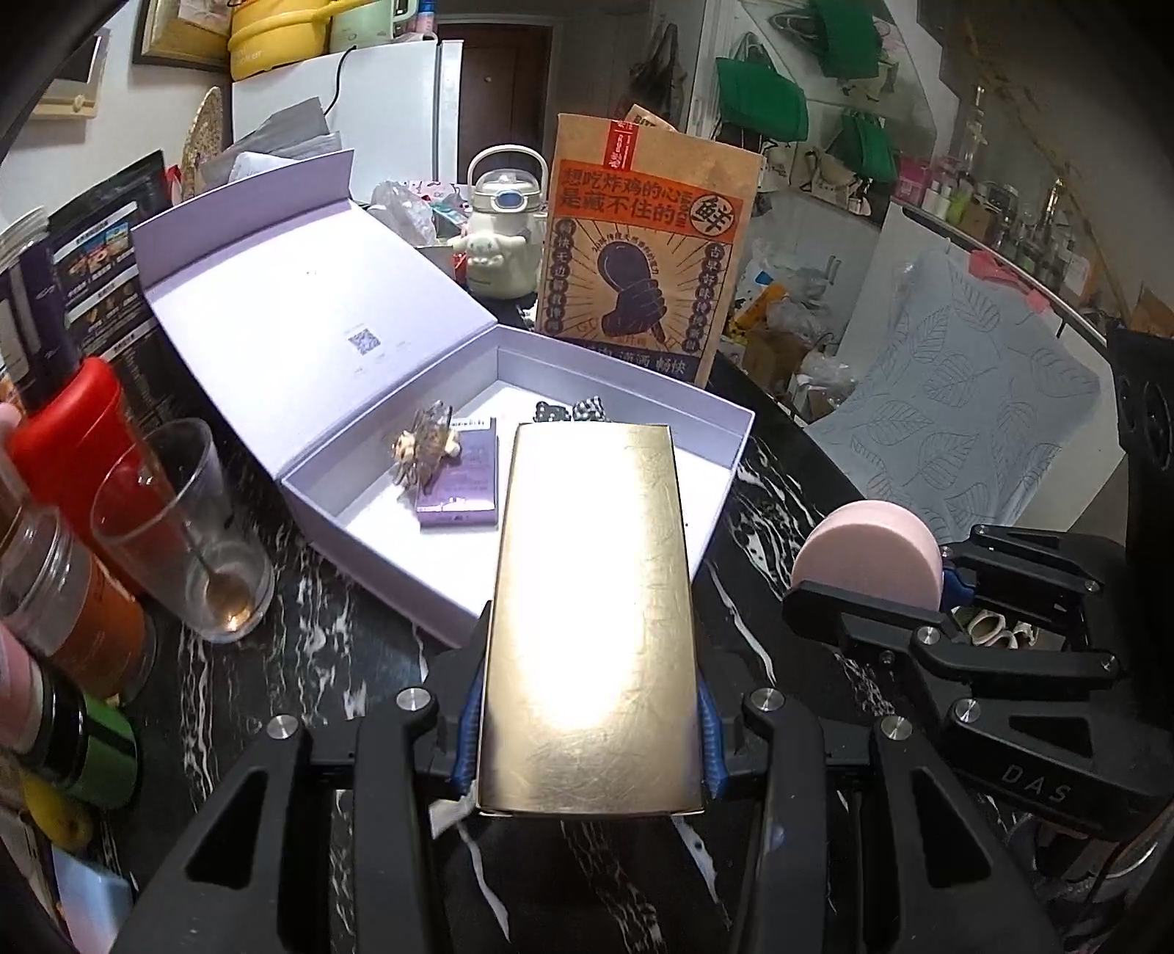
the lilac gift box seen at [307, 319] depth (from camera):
25.9 cm
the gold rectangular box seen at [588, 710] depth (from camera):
8.1 cm
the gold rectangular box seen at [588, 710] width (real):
4.3 cm
